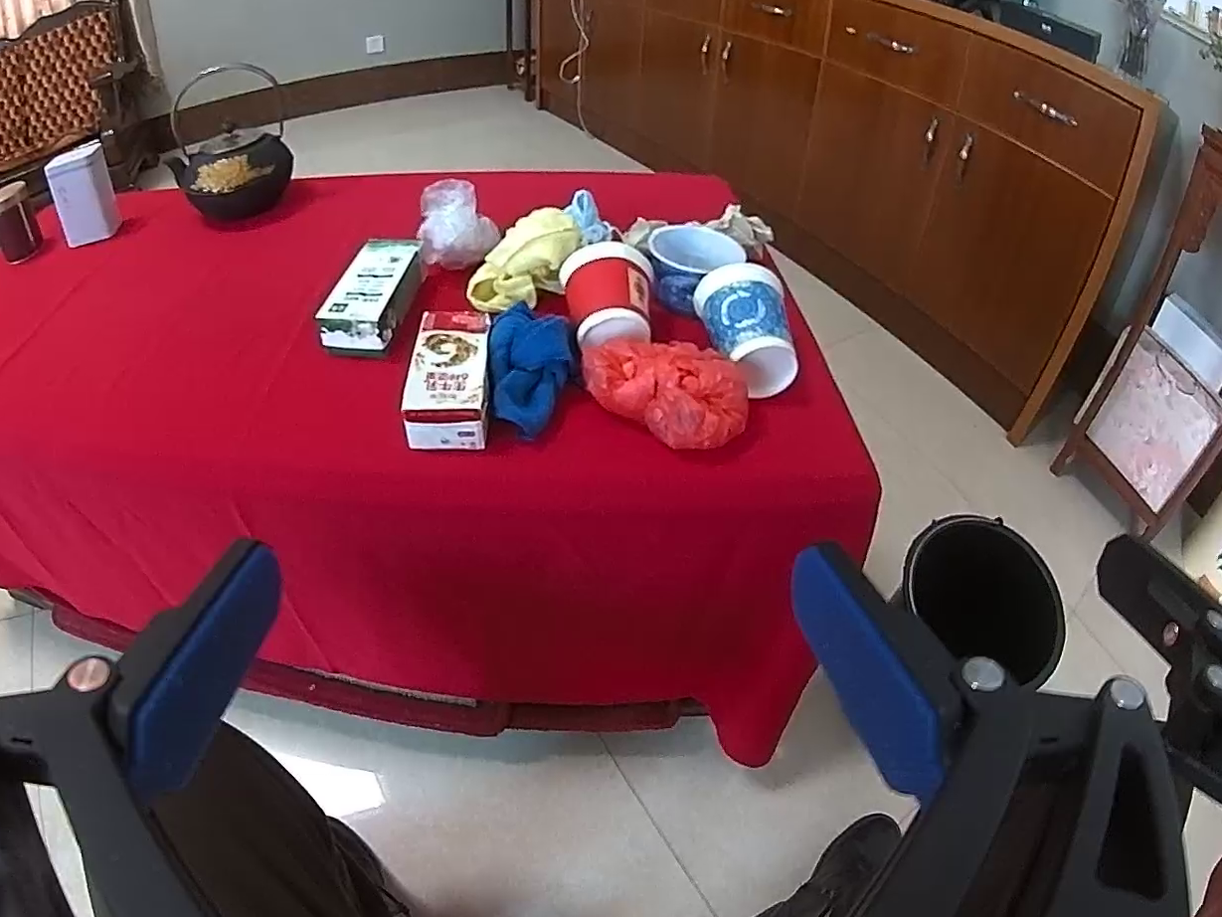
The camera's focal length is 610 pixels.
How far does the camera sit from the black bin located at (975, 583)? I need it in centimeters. 59.0 centimeters
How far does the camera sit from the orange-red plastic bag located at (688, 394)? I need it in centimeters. 36.7 centimeters
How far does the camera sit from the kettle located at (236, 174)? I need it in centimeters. 62.8 centimeters
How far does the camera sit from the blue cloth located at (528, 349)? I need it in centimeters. 40.7 centimeters
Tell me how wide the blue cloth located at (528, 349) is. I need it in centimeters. 5.7 centimeters
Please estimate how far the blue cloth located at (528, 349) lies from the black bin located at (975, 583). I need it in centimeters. 67.1 centimeters
